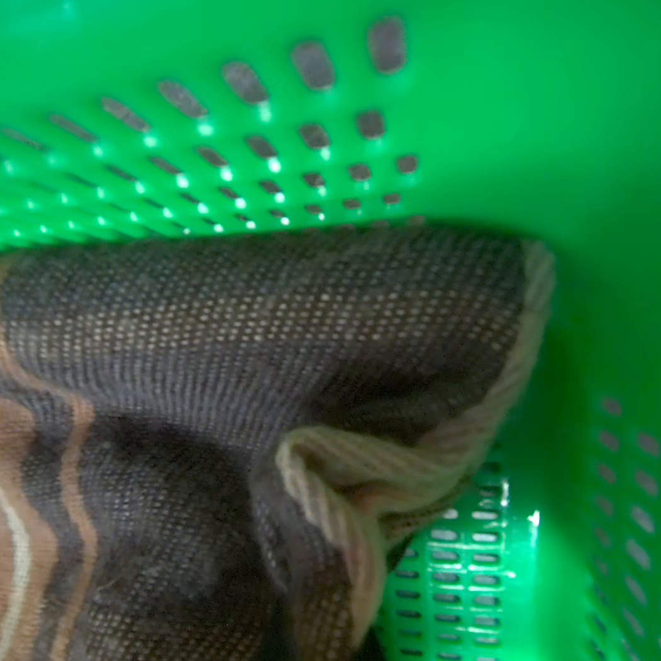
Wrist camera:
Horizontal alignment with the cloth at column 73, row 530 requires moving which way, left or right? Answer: left
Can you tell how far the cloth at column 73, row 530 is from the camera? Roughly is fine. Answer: 0.12 m
